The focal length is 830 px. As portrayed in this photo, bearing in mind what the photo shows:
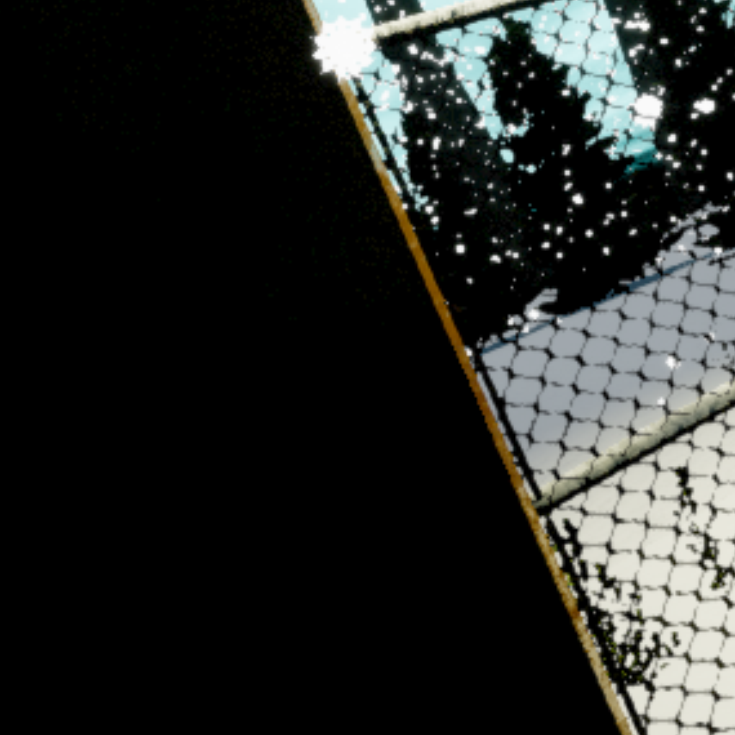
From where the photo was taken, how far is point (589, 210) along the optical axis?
37.4 meters

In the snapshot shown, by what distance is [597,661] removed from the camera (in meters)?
2.36

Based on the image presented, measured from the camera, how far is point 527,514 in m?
2.31

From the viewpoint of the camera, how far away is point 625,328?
21554 millimetres

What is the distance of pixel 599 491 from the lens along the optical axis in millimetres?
8237

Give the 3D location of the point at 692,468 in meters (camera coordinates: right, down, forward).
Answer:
(3.04, 0.88, 7.65)

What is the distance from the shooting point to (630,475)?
827 centimetres

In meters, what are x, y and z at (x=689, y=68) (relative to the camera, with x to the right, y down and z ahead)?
(14.28, -13.11, 34.10)

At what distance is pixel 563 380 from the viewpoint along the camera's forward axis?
17.1 meters

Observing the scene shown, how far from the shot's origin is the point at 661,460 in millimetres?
8320

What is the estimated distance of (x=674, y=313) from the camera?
66.3 feet
